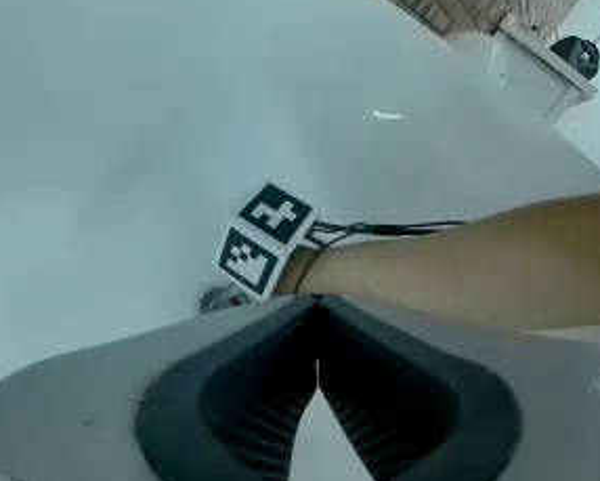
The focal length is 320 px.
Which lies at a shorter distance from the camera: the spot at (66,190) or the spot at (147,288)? The spot at (66,190).
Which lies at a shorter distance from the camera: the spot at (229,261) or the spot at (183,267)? The spot at (229,261).
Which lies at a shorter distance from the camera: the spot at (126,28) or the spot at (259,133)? The spot at (126,28).
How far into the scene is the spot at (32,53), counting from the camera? About 20.1 cm.
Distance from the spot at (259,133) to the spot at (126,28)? About 23.1 cm.
